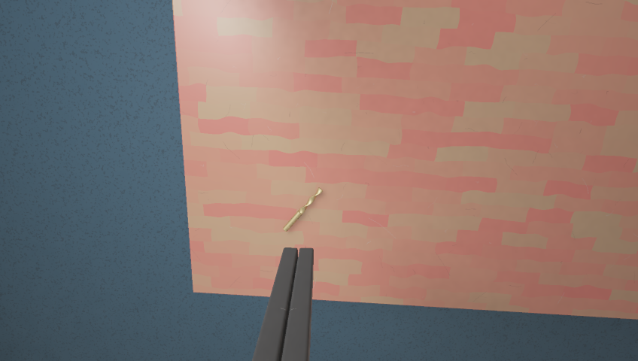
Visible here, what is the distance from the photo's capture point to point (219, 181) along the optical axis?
1.166 feet

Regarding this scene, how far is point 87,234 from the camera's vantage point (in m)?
1.101

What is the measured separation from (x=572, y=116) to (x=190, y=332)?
1.522m

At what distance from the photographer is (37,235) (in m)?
1.106

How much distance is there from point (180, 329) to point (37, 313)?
67.6 centimetres

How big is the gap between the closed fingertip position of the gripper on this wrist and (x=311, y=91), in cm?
24.8

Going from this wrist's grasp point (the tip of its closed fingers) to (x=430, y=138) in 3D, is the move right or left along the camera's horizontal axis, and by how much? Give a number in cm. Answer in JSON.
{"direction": "right", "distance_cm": 15.7}

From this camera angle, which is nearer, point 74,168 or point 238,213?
point 238,213

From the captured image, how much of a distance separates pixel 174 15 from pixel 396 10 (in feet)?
0.868

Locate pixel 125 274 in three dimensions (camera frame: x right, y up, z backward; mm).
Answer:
(-869, -420, -1145)

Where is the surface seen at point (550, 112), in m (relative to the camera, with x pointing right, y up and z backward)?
(0.295, 0.087, -0.325)

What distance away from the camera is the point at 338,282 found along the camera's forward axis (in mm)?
391

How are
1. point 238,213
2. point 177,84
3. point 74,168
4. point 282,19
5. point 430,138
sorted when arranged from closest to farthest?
point 282,19 → point 430,138 → point 238,213 → point 177,84 → point 74,168

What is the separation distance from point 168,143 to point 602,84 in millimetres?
1163

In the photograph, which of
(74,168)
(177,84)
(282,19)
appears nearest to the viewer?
(282,19)

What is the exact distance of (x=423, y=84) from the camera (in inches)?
12.60

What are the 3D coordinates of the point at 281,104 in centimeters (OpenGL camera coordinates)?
(-4.8, 9.8, -32.9)

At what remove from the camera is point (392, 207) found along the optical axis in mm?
360

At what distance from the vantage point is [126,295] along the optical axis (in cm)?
117.2

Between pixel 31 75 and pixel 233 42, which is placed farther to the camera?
pixel 31 75

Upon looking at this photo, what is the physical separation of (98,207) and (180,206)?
351mm

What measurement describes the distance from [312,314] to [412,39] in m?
1.185

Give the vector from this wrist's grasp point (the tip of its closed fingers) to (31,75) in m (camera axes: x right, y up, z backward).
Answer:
(-1.057, 0.430, -0.817)

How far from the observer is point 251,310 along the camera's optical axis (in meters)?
1.179

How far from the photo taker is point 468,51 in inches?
12.20
